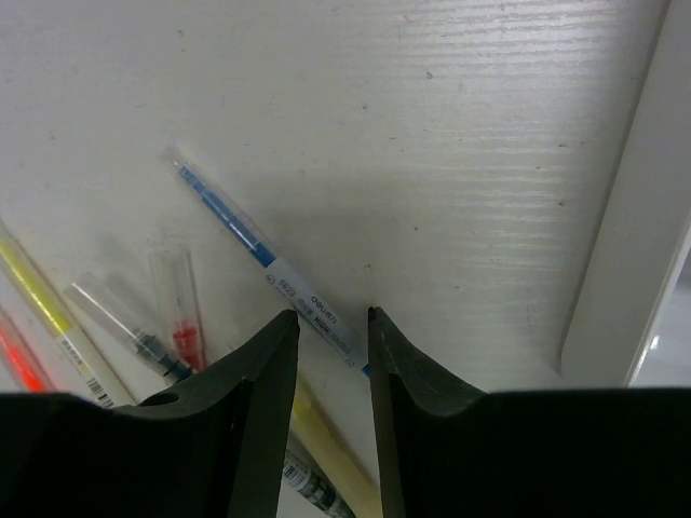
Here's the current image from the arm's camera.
What about the orange pen at (17, 356), within 0.2m of the jaw tips? (yes/no)
=> Yes.
Looking at the image, does the yellow pen at (109, 393) sit to the right of the end effector? (yes/no)
=> No.
Where along the depth axis is the yellow pen at (109, 393), counting from the camera? Answer in meters. Use a full sentence.
=> The depth of the yellow pen at (109, 393) is 0.178m.
